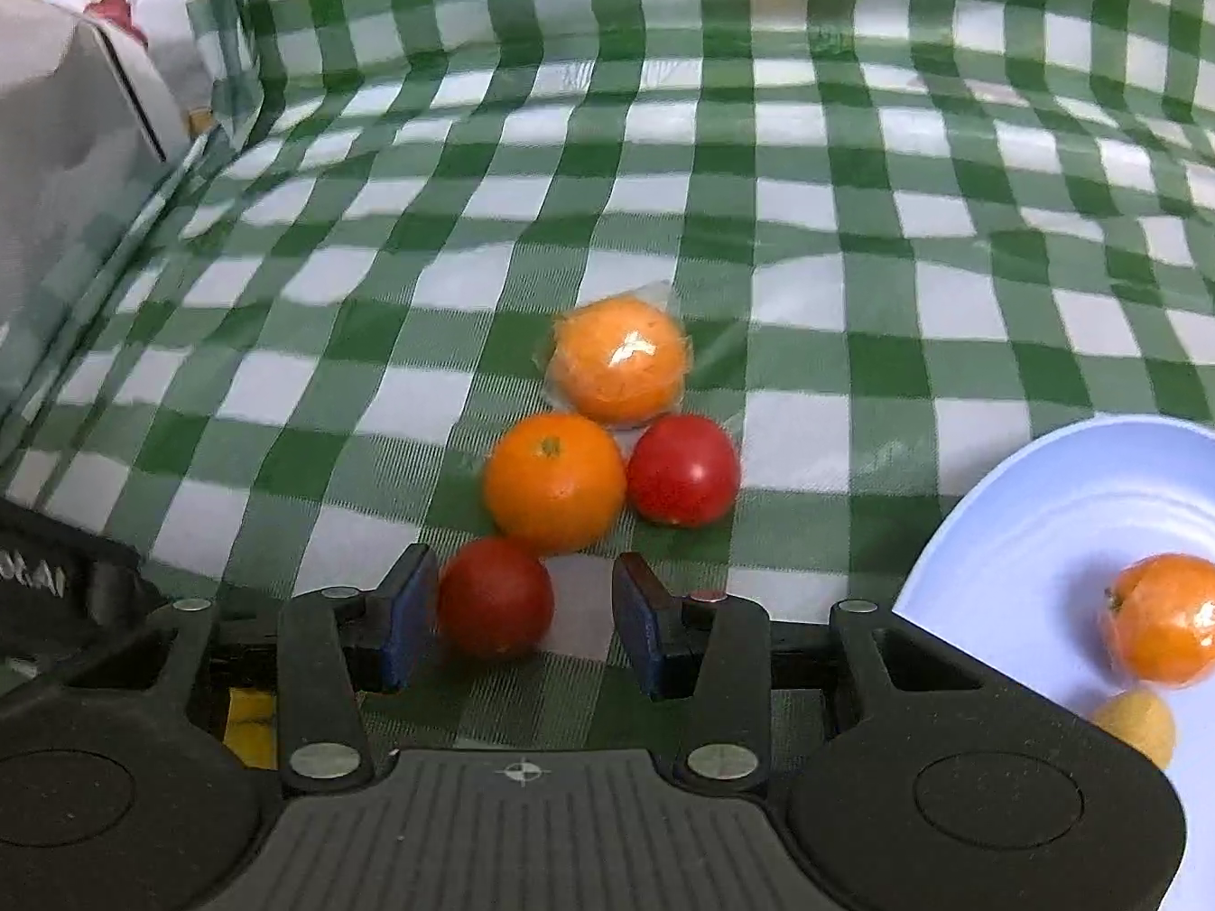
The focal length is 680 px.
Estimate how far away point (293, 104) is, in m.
0.410
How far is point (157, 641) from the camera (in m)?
0.079
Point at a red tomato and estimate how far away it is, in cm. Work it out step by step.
Pixel: (683, 471)
Edge pixels: (683, 413), (683, 526)
Size in the image = 526 − 413 = 113 px
Actual size ≈ 3.0 cm
Distance = focal length × actual size / size in the image = 680 × 3.0 / 113 = 18.1 cm
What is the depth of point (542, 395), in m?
0.215
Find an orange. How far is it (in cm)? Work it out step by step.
Pixel: (553, 484)
Edge pixels: (495, 445), (615, 518)
Size in the image = √((615 − 495)² + (518 − 445)²) = 140 px
Actual size ≈ 3.7 cm
Distance = focal length × actual size / size in the image = 680 × 3.7 / 140 = 18.0 cm
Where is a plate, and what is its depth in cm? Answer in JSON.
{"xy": [1009, 581], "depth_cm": 13.7}
